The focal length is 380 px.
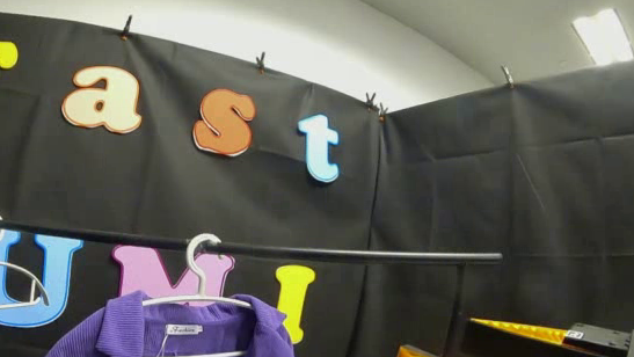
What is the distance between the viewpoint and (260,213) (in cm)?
111.4

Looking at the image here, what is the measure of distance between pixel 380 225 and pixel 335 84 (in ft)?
2.480

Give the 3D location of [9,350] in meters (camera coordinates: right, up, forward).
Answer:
(-0.714, -0.493, 0.581)

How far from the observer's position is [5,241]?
0.650 meters

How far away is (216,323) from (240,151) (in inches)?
29.41

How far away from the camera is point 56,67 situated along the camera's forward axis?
2.740 feet

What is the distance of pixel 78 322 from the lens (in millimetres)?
713

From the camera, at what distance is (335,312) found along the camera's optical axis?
1162 mm

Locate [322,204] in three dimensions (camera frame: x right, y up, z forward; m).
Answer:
(0.020, -0.095, 1.216)

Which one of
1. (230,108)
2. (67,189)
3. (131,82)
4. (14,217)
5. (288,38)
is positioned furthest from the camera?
(288,38)

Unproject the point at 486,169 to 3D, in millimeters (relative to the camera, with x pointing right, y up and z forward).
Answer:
(565, 41, 1133)

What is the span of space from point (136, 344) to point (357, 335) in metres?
0.992

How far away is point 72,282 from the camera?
0.732m

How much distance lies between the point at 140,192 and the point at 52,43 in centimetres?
60.9

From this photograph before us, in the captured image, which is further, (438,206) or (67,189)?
(438,206)

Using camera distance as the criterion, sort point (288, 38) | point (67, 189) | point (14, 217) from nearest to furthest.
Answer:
point (14, 217) < point (67, 189) < point (288, 38)

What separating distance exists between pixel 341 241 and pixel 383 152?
1.149 feet

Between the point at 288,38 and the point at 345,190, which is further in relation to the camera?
the point at 288,38

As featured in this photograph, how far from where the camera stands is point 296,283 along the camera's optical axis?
43.34 inches

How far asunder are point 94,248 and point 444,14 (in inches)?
106.70

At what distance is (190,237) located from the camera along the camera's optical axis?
3.180 ft

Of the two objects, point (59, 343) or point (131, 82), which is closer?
point (59, 343)

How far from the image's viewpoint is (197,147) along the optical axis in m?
1.051
